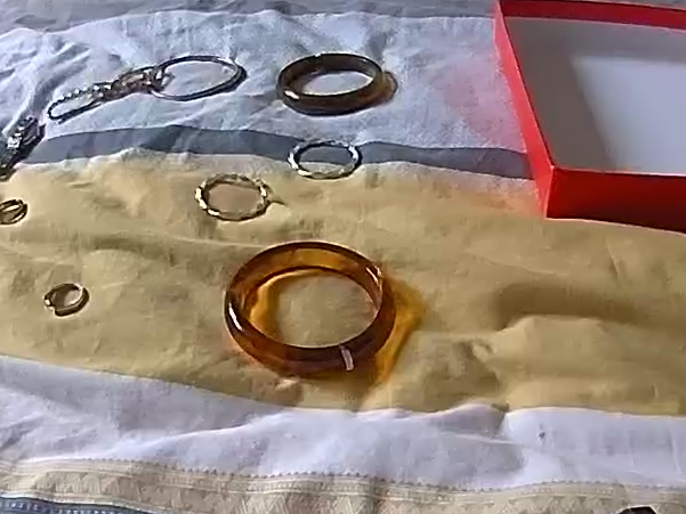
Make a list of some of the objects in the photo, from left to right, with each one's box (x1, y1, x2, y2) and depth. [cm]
gold ring: [43, 283, 89, 317]; 33.0 cm
amber bangle: [225, 242, 396, 376]; 32.7 cm
dark brown bangle: [276, 52, 394, 116]; 45.1 cm

